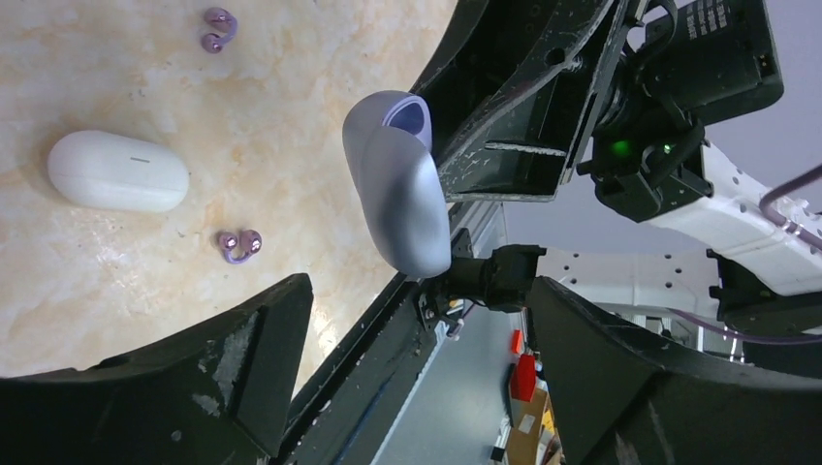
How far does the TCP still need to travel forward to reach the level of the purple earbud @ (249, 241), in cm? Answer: 11.1 cm
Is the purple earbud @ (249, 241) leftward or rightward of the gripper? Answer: left
